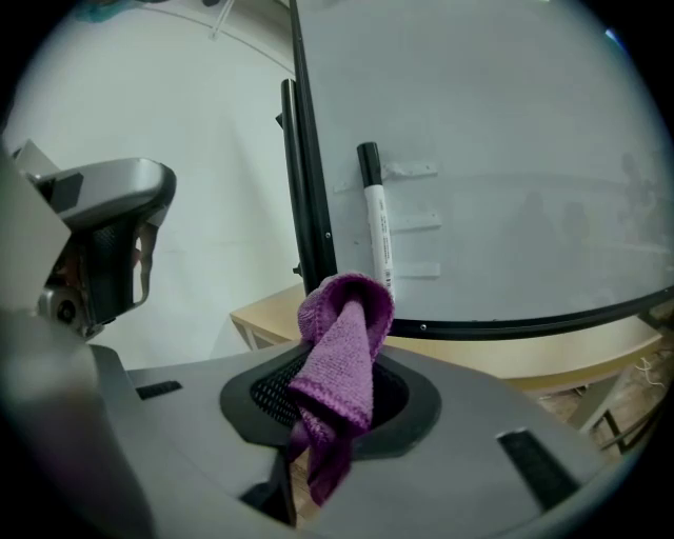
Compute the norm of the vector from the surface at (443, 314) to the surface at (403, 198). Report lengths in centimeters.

about 10.7 cm

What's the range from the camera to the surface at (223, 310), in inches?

about 17.0 in

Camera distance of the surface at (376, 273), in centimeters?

about 13.5 cm

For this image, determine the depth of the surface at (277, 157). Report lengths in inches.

about 24.3 in

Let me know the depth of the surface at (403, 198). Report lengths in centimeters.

about 12.0 cm

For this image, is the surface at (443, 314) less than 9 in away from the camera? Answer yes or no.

yes

